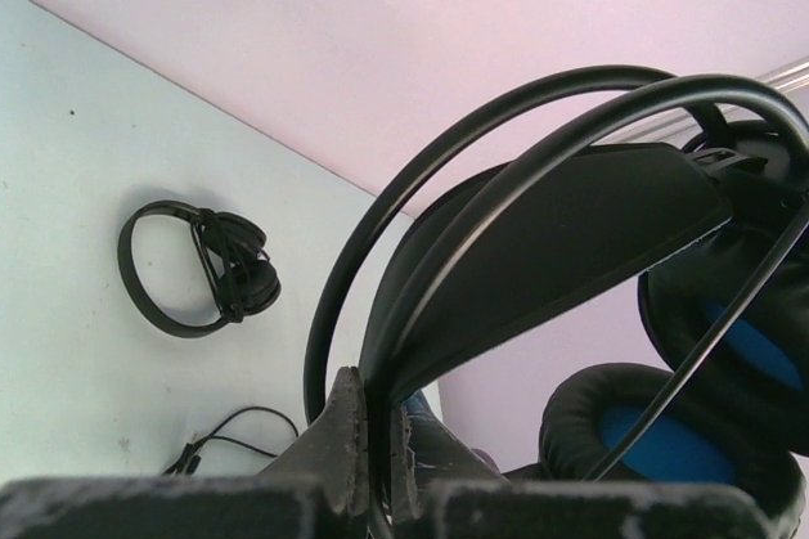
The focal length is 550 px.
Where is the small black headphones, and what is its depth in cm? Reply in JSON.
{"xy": [245, 286], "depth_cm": 61.8}
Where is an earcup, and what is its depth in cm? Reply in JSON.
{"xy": [695, 449], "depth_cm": 23.8}
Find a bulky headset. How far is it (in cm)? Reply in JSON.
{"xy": [794, 292], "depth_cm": 19.6}
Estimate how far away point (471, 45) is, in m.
0.688
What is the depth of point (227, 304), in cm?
62.2
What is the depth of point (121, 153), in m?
0.588
